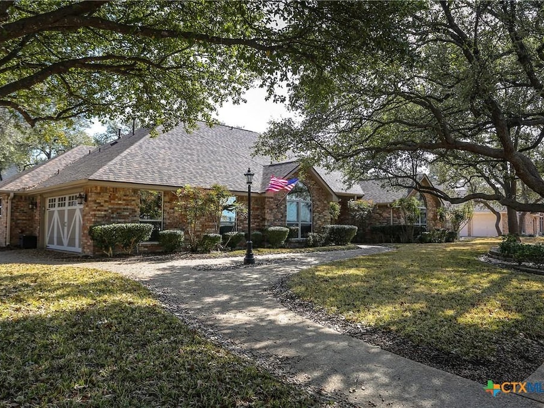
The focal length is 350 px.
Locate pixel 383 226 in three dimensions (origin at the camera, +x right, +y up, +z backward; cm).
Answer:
(753, -154, -2414)

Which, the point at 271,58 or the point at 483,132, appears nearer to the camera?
the point at 271,58

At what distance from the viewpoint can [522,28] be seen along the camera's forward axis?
299 inches

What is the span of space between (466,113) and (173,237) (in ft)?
36.2

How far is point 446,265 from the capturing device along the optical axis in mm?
11463

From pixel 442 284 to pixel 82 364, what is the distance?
763 centimetres

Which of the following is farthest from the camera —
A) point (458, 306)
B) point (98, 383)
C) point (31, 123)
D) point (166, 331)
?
point (31, 123)

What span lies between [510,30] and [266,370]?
8.88m

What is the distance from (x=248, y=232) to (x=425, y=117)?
267 inches

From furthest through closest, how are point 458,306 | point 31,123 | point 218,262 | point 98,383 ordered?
1. point 218,262
2. point 31,123
3. point 458,306
4. point 98,383

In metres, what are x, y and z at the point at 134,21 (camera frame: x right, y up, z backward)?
(-2.68, 3.56, -6.79)

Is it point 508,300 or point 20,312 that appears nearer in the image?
point 20,312

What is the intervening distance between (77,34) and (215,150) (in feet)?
37.4

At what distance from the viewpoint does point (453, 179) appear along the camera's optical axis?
24.0m

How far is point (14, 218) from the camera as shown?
16.9m

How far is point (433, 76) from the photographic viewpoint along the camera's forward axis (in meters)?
9.60

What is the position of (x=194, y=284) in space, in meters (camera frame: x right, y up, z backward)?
(-1.80, -1.86, -8.15)

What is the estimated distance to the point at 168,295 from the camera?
22.8ft

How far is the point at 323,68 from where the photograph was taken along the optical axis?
19.0 ft

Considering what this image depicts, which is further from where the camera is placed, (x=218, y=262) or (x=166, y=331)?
(x=218, y=262)

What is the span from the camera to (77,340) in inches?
159

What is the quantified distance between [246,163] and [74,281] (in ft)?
43.2

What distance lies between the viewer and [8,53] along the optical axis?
8.07 metres
